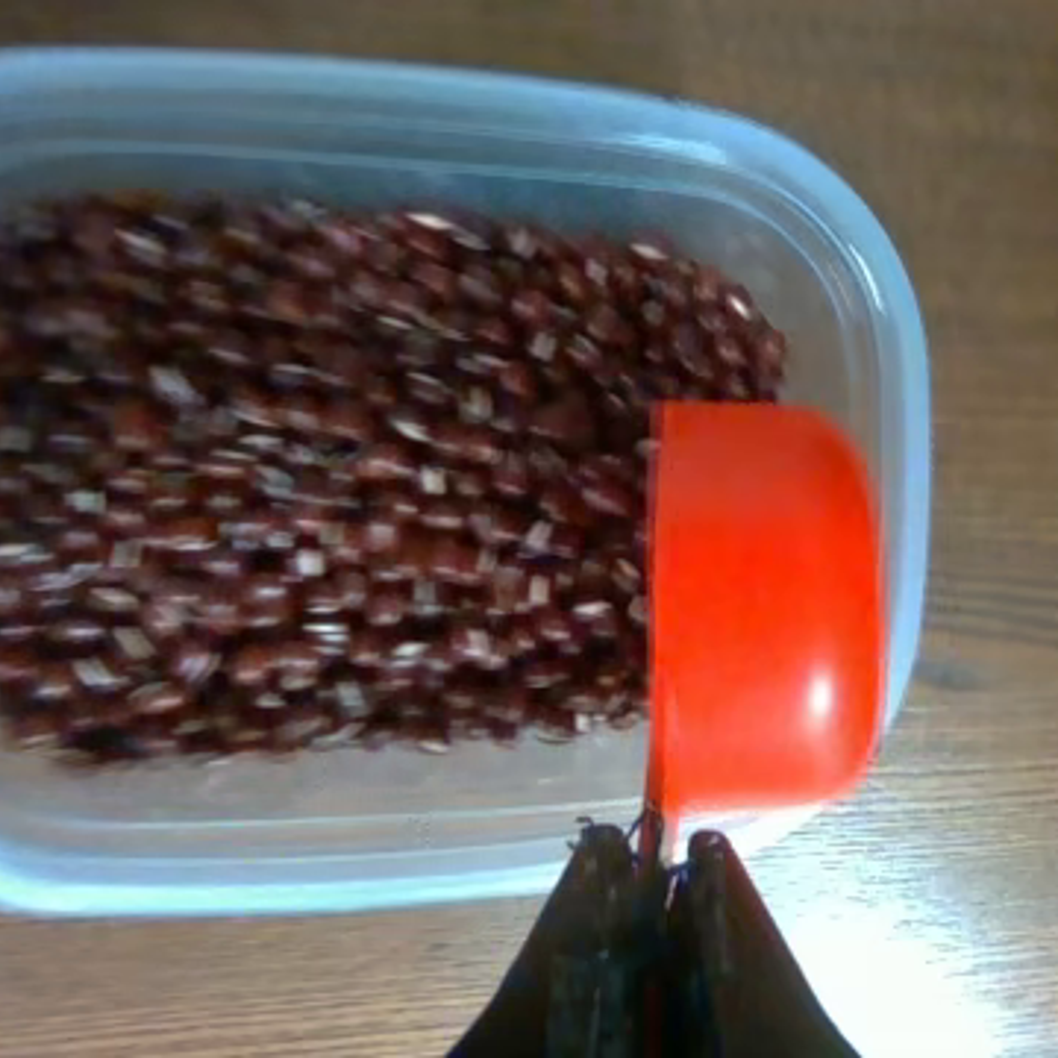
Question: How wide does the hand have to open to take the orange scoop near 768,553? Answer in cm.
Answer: 2.3 cm

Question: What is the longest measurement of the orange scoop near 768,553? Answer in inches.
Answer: 1.7 in

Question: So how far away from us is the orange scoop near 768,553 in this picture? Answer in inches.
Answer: 3.8 in

